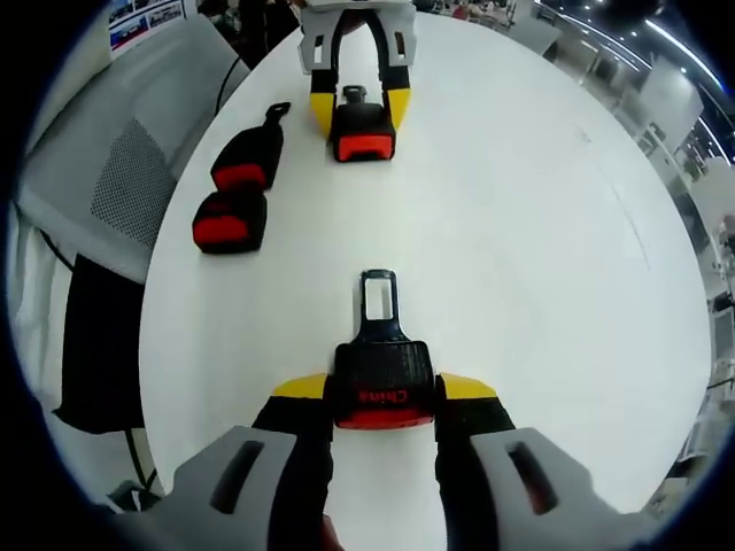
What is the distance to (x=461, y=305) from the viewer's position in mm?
154

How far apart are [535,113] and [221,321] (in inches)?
21.84

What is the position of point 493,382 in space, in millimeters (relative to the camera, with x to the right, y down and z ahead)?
(77, 69, 134)

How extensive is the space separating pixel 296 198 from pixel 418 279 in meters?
0.114

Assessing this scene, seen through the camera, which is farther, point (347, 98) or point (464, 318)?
point (347, 98)

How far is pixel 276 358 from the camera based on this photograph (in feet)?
0.437

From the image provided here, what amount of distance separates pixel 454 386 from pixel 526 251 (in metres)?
0.141

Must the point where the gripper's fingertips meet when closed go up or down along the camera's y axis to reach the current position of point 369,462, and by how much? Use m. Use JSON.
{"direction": "down", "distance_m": 0.047}

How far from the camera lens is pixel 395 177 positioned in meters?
0.195

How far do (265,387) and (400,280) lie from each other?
0.109 m

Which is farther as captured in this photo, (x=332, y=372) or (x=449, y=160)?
(x=449, y=160)

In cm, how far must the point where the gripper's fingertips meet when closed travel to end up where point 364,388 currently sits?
2.0

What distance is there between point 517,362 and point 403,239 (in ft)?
0.393

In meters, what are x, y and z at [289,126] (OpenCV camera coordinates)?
(-0.093, -0.166, 0.222)

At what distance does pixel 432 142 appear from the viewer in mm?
221

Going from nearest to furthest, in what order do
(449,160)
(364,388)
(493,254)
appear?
1. (364,388)
2. (493,254)
3. (449,160)

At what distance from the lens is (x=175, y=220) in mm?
168

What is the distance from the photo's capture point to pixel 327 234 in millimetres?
169

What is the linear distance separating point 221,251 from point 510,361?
218 mm

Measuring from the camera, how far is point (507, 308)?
0.508ft

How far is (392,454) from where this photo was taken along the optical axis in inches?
4.50

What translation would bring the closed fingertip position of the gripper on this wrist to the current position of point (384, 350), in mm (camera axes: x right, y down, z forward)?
(1, -22, 0)

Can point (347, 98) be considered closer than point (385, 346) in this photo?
No

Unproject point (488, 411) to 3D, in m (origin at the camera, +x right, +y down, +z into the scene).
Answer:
(0.042, 0.049, 0.072)

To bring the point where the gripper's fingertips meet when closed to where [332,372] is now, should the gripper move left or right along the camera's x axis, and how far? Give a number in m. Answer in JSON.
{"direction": "left", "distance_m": 0.028}

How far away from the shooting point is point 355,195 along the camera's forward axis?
0.184 meters

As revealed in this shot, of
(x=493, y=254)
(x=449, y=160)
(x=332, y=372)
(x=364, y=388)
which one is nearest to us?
(x=364, y=388)
